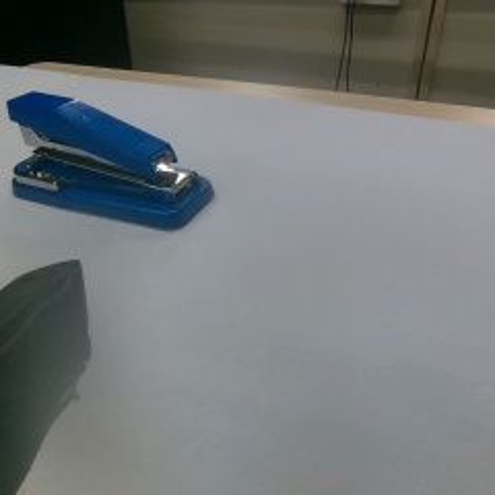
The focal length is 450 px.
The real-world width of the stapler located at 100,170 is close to 5.8 cm.
